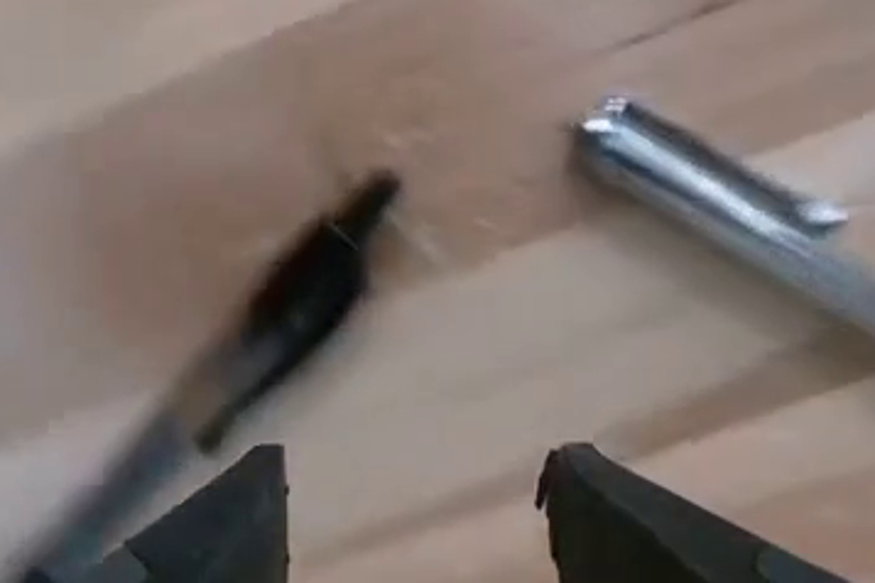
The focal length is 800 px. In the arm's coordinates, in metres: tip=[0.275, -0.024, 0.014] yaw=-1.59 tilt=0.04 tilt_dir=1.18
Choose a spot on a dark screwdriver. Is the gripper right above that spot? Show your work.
Dark screwdriver: pixel (278, 317)
Going straight down, the gripper lands at: (422, 390)
Error right in the image ≈ -0.024 m
Error up in the image ≈ 0.014 m
Image right, in the arm's axes = (cos(yaw), sin(yaw)) = (cos(-1.59), sin(-1.59)) = (-0.019, -1.000)
Image up, in the arm's axes = (-sin(yaw), cos(yaw)) = (1.000, -0.019)
Move = error right × image right + error up × image up = -0.024 × (-0.019, -1.000) + 0.014 × (1.000, -0.019) = (0.014, 0.024) m
Target = tip + move = (0.275, -0.024) + (0.014, 0.024) = (0.289, 0.000) m
Length of the move = √(0.014² + 0.024²) = 0.028 m
Lined up (within 0.02 m)? 0.028 ≥ 0.02, so no
